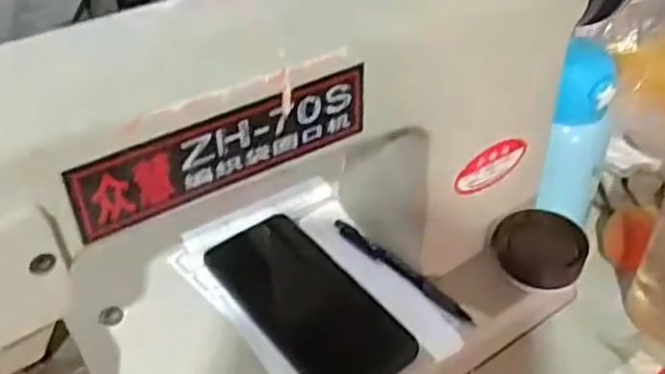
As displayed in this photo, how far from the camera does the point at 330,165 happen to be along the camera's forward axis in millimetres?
600

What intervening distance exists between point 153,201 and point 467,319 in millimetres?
259

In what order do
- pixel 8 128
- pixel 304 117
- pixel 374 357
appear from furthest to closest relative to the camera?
pixel 374 357, pixel 304 117, pixel 8 128

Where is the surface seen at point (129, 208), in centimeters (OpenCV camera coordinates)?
(-9.8, 1.0, 34.4)

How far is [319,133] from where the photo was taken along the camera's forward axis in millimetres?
391

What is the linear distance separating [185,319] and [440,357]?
7.21 inches

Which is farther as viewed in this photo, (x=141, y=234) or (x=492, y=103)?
(x=141, y=234)

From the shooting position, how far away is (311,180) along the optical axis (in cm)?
60.1

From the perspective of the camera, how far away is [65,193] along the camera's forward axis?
1.040 ft

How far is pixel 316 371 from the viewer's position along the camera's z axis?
1.807ft

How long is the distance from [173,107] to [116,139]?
0.031 metres

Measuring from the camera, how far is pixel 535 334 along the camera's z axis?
0.562 metres

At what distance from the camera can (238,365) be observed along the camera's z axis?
0.479m

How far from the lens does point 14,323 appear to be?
0.326 metres

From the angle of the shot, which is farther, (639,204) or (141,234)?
(639,204)

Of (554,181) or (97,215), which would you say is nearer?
(97,215)

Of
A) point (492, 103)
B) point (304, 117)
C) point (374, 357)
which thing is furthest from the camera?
point (374, 357)

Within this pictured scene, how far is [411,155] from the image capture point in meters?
0.482

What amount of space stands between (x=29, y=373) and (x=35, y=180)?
0.145 m

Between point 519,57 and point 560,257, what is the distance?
159 millimetres

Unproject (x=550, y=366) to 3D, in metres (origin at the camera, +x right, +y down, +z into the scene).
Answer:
(0.167, 0.138, 0.545)

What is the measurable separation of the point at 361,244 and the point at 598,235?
0.764 feet

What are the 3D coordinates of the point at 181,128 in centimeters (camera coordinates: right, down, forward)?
(-7.1, -2.8, 33.6)
